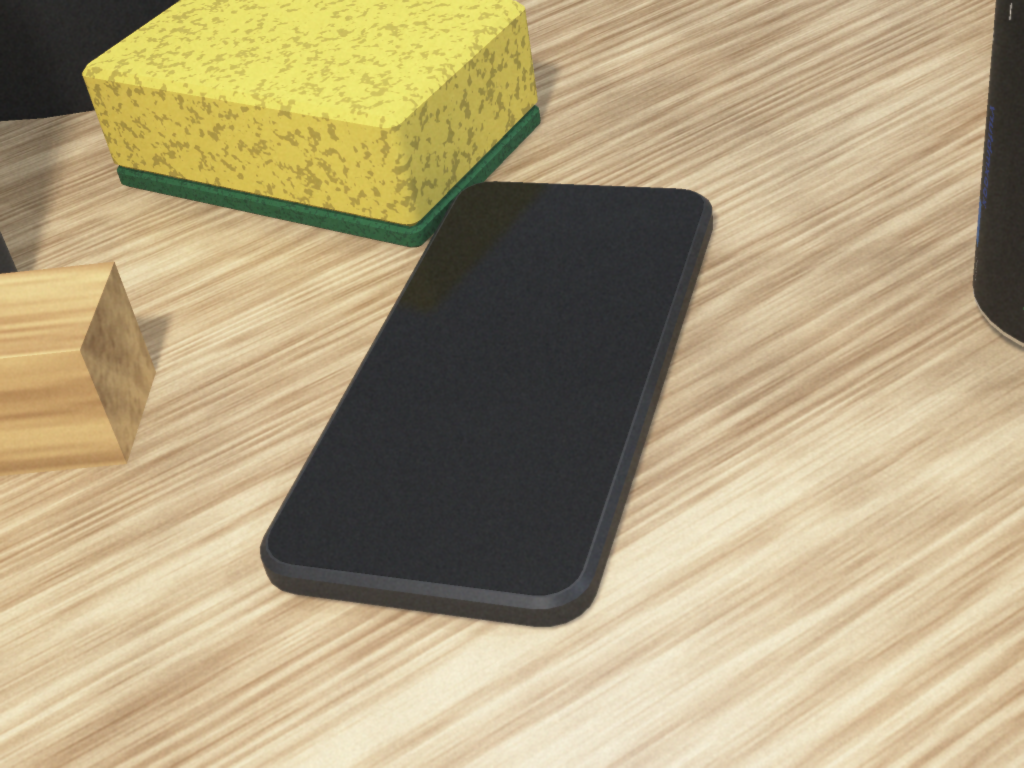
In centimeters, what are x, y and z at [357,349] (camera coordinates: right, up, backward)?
(-3.7, 0.8, -34.5)

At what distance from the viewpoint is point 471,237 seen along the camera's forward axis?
0.36 metres

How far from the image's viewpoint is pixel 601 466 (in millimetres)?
290

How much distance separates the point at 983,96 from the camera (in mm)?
395

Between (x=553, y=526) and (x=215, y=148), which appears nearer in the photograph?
(x=553, y=526)

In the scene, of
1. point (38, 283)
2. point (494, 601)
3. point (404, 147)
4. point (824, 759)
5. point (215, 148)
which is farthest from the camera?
point (215, 148)

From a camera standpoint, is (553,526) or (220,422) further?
(220,422)

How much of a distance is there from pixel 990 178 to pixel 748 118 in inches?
4.54

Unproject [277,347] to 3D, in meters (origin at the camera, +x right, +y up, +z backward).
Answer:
(-0.057, 0.009, -0.350)

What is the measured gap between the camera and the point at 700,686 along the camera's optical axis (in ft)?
0.84

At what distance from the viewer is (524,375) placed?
31.6cm

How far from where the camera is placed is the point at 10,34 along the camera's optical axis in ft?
1.46

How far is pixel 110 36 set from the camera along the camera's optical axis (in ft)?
1.47

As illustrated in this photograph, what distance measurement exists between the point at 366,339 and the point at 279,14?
0.12 metres

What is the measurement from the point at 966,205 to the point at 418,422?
0.15 metres

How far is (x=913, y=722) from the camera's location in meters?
0.24
